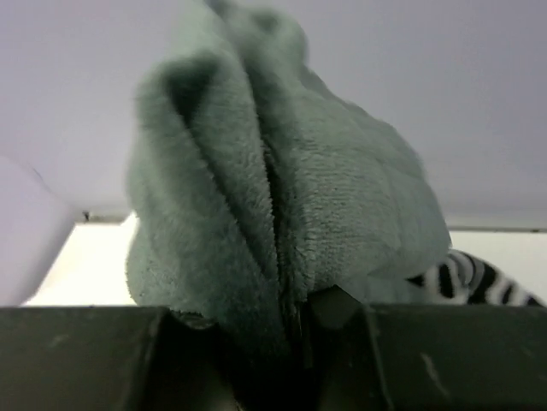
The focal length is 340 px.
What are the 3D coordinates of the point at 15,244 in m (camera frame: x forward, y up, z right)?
(0.794, -0.096, -0.611)

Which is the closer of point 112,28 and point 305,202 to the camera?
point 305,202

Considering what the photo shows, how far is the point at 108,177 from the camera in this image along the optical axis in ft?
2.479

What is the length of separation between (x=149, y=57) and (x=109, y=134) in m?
0.221

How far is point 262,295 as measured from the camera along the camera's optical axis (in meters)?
0.079

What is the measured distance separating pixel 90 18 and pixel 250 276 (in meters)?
0.494

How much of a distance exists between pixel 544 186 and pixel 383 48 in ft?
1.169

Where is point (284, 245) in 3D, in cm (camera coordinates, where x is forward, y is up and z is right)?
(8.4, -1.0, 0.3)

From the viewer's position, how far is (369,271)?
100 mm

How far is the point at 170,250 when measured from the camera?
81 mm

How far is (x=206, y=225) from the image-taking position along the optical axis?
0.254 feet

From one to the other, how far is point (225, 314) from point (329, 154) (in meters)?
0.050

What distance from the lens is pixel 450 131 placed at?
1.539 feet

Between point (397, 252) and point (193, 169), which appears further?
point (397, 252)

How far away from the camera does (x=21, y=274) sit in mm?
806

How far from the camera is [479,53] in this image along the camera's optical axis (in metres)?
0.373

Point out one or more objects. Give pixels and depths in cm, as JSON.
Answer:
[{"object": "pillowcase", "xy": [298, 197], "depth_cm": 8.6}]

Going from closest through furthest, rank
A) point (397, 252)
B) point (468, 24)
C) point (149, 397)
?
point (149, 397), point (397, 252), point (468, 24)
